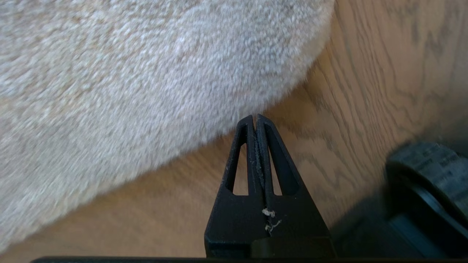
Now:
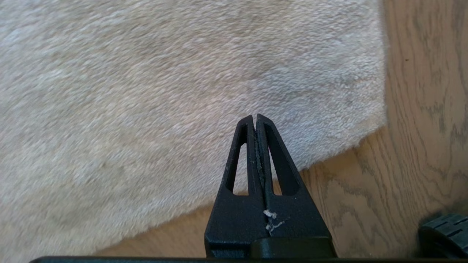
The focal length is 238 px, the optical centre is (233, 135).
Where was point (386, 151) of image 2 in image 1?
[344, 78]
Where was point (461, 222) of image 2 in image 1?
[430, 150]
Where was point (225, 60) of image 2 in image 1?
out of view
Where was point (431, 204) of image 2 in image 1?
[399, 134]
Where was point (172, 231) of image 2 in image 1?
[81, 220]
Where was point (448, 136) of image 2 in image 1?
[422, 47]
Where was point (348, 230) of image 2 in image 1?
[308, 178]
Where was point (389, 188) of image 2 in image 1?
[352, 124]
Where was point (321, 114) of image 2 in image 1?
[240, 34]
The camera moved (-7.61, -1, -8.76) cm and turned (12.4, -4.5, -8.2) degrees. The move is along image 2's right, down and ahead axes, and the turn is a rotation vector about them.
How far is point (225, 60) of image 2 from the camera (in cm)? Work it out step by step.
Match in image 1: out of view, so can't triangulate
Depth ≈ 24.2 cm
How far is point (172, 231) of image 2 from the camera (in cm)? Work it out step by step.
Match in image 1: (81, 220)
Lens distortion: small
Without the rotation = (81, 220) rotated by (-12.4, 4.5, 8.2) degrees = (79, 254)
Shift in x = 79 - 172 = -93 px
Pixels from centre = 79 - 233 = -154 px
Depth = (focal length × move right - pixels from centre × move ahead) / shift = (238 × (-7.61) - (-154) × (-8.76)) / (-93) = (-1811.18 - 1349.04) / (-93) = -3160.22 / (-93) = 34.0 cm
